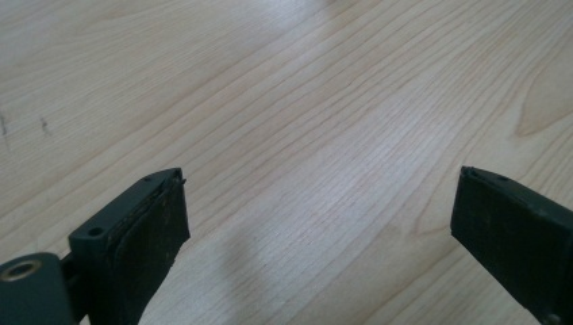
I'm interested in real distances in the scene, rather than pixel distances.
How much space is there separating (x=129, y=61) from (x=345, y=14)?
0.458ft

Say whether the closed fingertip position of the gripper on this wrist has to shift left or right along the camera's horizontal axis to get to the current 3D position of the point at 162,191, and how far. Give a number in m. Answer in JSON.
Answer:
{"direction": "left", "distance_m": 0.043}

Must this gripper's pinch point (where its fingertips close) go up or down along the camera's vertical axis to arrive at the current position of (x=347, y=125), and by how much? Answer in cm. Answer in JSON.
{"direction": "up", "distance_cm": 2.6}

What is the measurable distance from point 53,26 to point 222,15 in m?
0.125

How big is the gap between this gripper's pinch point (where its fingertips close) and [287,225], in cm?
2.7

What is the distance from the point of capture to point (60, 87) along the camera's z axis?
0.593 ft

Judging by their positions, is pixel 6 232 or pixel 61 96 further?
pixel 61 96

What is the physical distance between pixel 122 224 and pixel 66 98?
0.158 meters

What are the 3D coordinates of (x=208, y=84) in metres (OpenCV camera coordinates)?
(-0.045, -0.045, 0.169)

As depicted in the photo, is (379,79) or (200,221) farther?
(379,79)

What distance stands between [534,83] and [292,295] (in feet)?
0.513

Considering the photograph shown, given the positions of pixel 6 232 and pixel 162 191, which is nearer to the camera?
pixel 162 191

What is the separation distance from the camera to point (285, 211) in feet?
0.430

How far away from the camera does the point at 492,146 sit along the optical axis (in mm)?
134

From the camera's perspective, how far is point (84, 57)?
191mm

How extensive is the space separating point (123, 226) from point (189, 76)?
13.0 centimetres

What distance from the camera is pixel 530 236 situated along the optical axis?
6.7cm

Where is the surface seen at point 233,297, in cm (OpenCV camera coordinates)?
(-2.2, 5.4, 11.8)

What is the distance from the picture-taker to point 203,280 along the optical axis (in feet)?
0.402

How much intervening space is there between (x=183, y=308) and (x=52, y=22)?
226mm

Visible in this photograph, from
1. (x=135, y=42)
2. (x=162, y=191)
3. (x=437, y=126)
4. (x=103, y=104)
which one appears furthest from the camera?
(x=135, y=42)

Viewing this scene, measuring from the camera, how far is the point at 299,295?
0.380 feet

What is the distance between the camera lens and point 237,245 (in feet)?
0.418

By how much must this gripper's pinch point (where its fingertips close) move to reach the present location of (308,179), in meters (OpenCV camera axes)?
(0.001, 0.000, 0.023)

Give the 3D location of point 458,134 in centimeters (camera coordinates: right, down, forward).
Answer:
(8.2, -1.3, 13.8)

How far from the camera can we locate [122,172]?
150mm

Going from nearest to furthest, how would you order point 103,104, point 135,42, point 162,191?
point 162,191 < point 103,104 < point 135,42
